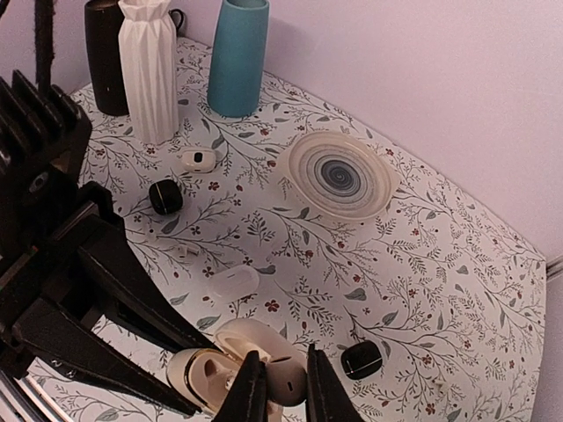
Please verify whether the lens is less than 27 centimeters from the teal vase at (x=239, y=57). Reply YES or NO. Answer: NO.
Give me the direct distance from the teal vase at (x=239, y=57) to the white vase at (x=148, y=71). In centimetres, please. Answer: 14.6 centimeters.
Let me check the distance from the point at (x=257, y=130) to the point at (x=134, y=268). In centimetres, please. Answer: 44.3 centimeters.
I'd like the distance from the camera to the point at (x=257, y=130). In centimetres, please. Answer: 52.6 centimeters.
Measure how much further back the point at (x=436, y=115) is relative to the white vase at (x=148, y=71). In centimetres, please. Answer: 16.0 centimeters.
